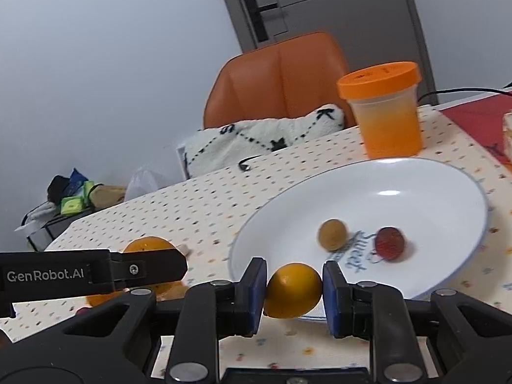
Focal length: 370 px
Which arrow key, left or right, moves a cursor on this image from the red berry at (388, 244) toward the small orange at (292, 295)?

Left

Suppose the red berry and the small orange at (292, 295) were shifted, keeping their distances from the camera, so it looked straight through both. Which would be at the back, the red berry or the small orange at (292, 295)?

The red berry

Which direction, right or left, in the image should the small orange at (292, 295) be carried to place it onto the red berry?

Right

